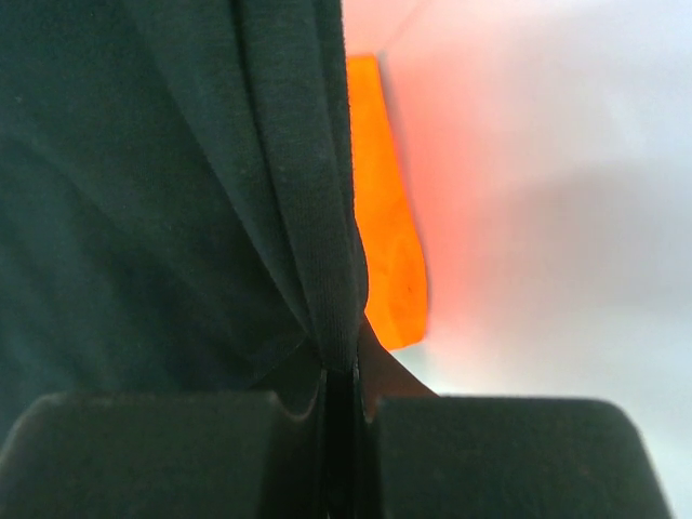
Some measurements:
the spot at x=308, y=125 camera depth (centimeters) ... 8.2
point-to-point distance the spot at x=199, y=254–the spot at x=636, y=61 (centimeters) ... 18.2
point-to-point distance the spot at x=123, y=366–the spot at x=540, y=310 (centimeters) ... 19.7
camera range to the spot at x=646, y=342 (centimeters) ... 16.7
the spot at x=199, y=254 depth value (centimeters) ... 17.3
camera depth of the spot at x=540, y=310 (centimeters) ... 21.1
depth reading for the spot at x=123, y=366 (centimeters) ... 18.4
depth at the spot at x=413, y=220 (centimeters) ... 29.5
